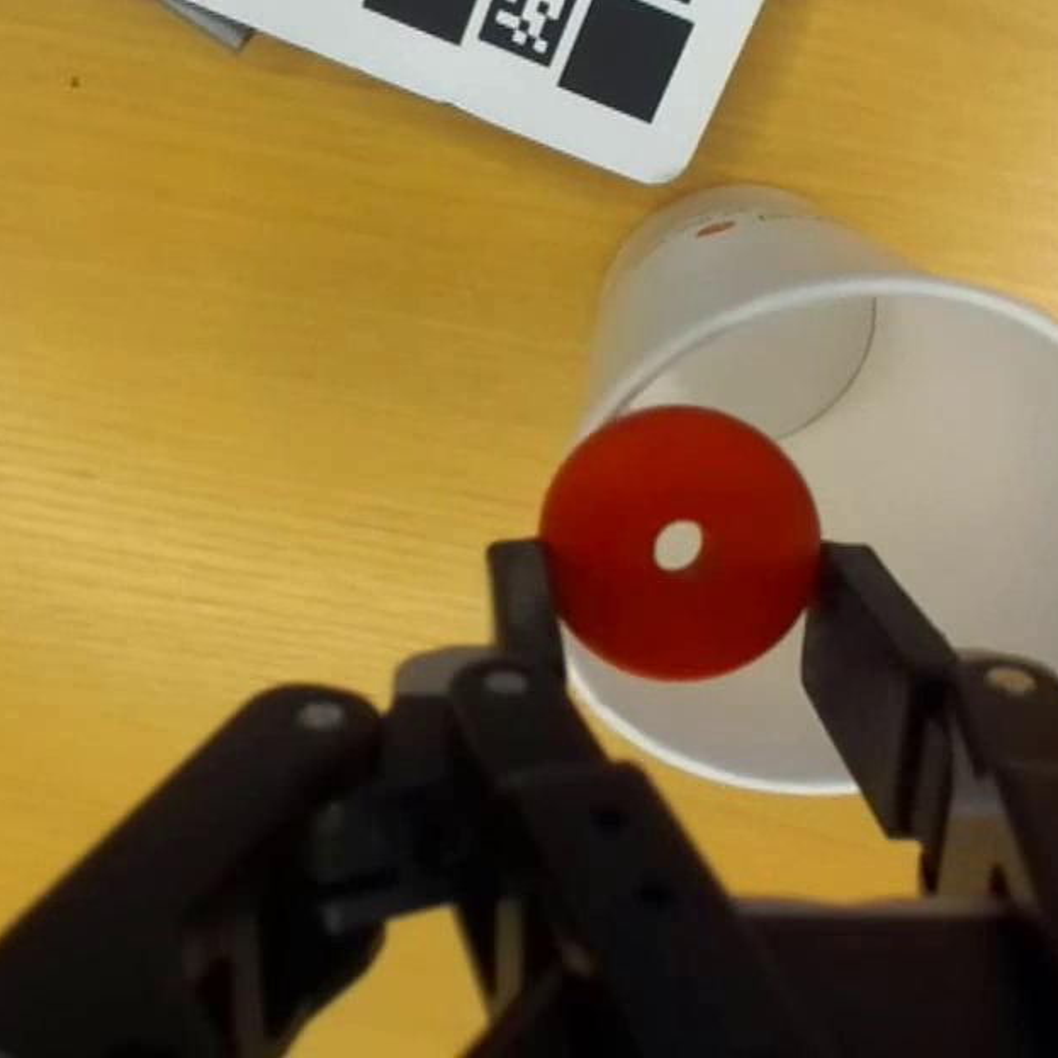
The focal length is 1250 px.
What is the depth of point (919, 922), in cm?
9.5
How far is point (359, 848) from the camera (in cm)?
11.6
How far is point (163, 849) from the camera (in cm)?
9.9
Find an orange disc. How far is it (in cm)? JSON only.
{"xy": [666, 607], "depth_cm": 16.4}
